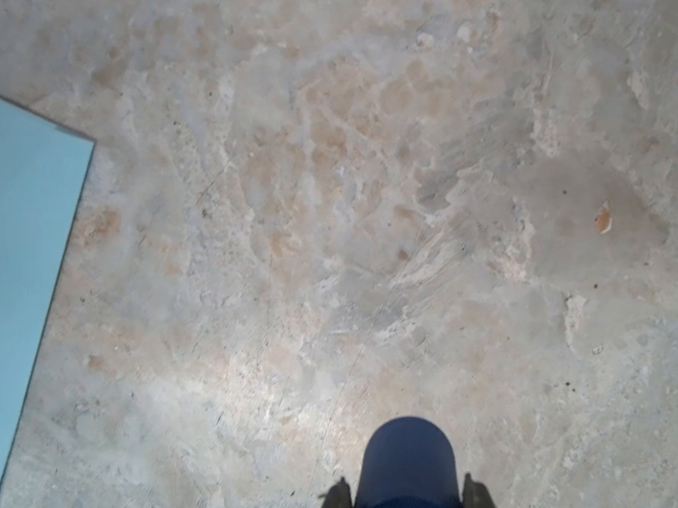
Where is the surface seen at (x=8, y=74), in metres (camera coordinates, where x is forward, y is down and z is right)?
(0.217, -0.073, -0.139)

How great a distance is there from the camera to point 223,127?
0.655 ft

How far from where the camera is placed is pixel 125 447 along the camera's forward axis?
0.231 meters

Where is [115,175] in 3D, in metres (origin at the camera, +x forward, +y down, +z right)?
(0.213, -0.032, -0.096)

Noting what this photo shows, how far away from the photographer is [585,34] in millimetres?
163

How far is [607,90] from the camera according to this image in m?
0.163

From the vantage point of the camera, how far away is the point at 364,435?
0.205 meters

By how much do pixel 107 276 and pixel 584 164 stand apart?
219 millimetres

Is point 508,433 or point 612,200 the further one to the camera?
point 508,433

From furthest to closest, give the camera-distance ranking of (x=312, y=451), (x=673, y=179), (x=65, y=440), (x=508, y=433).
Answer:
(x=65, y=440), (x=312, y=451), (x=508, y=433), (x=673, y=179)

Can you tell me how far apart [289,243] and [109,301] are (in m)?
0.089

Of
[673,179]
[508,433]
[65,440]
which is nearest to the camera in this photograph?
[673,179]

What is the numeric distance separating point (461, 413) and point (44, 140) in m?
0.218

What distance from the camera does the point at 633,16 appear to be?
0.158 meters

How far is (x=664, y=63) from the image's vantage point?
15.7 centimetres

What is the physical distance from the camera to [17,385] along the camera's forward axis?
0.237 m

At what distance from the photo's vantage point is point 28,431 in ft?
0.788

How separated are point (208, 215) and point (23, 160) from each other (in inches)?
3.30

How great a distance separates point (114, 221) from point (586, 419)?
0.231m

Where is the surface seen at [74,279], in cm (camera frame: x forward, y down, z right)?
(22.4, 1.1, -11.9)

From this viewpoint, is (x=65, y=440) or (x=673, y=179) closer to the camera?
(x=673, y=179)

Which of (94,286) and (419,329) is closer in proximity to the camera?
(419,329)

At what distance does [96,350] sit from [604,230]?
239mm
